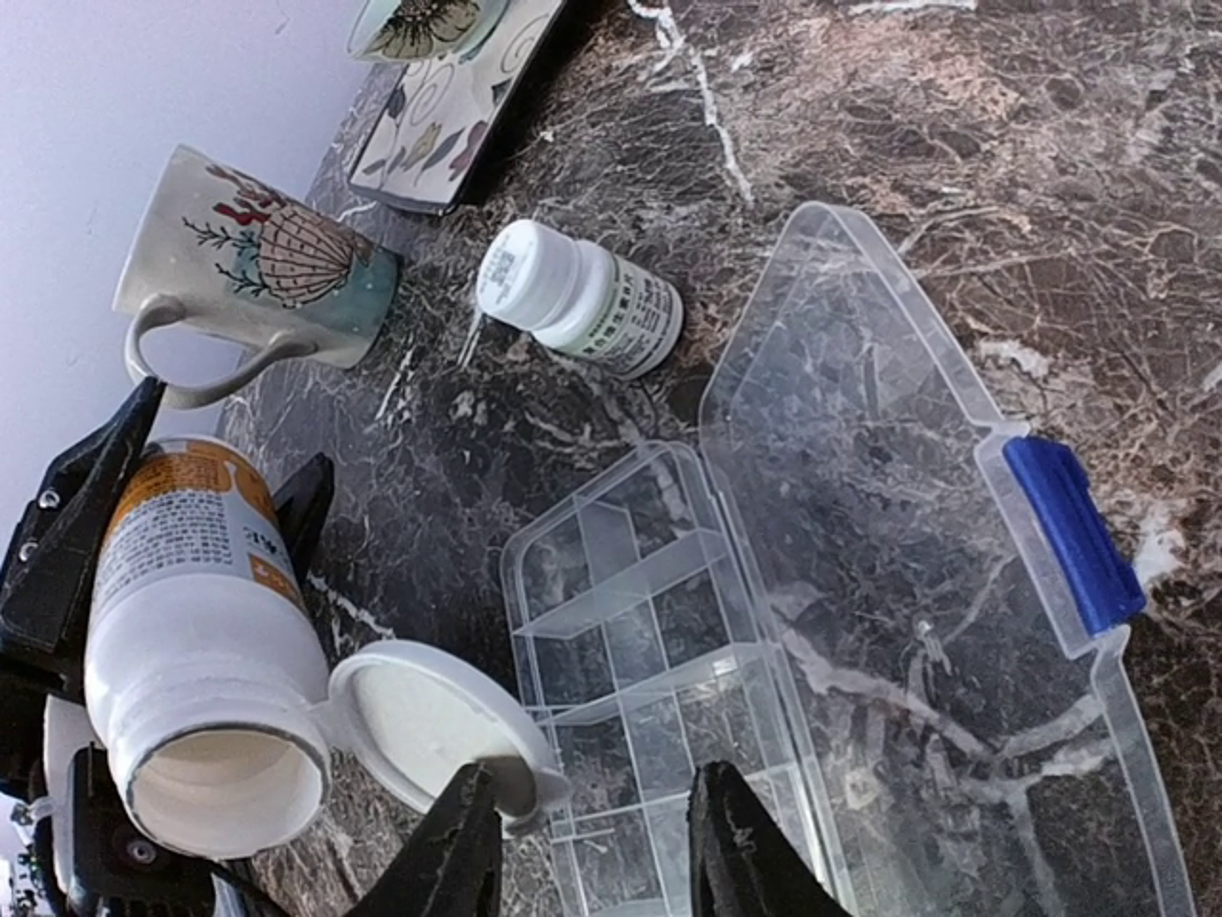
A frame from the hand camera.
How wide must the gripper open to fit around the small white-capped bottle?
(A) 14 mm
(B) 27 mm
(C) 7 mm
B
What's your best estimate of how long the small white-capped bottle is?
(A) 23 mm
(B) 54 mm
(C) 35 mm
B
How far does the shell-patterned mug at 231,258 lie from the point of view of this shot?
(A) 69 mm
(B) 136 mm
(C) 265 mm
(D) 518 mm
C
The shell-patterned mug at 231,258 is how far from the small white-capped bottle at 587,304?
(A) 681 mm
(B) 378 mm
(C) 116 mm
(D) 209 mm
D
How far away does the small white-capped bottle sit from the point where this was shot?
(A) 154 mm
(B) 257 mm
A
